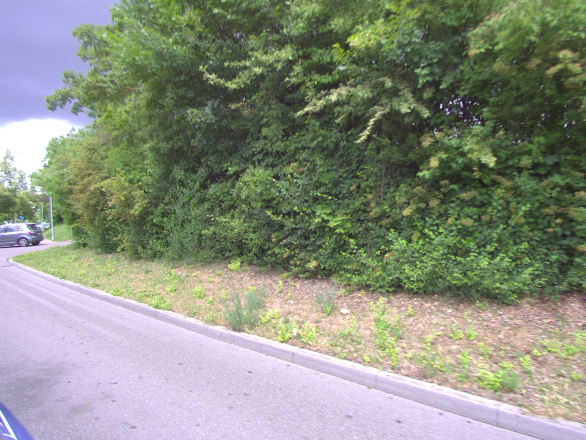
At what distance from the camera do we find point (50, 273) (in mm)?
10891

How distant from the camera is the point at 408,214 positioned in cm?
544

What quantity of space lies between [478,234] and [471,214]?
0.26m

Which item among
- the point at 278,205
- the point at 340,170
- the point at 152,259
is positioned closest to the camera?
the point at 340,170

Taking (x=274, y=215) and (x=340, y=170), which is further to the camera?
(x=274, y=215)

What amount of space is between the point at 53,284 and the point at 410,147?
9126 mm

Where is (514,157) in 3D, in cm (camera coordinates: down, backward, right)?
(-72, -446, 262)

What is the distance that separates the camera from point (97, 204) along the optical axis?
13.1 m

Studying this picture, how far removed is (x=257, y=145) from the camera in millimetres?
8071

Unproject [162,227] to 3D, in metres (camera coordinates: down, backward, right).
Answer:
(0.21, -11.10, -3.76)

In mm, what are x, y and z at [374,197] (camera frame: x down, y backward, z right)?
(-334, -5724, 1224)

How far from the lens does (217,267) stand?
8.72 m

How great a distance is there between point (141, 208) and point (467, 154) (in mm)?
8625

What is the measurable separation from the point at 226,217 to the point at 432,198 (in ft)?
16.5

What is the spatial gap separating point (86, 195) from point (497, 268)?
499 inches

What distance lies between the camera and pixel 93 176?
12329 mm

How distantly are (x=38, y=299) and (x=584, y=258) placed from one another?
30.6ft

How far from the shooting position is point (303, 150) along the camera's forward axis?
21.4ft

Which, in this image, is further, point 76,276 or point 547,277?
point 76,276

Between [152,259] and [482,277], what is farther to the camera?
[152,259]

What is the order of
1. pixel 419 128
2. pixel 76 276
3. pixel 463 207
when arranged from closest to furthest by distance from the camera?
pixel 463 207 → pixel 419 128 → pixel 76 276

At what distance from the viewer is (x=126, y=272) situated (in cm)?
959

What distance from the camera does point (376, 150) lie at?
573 centimetres
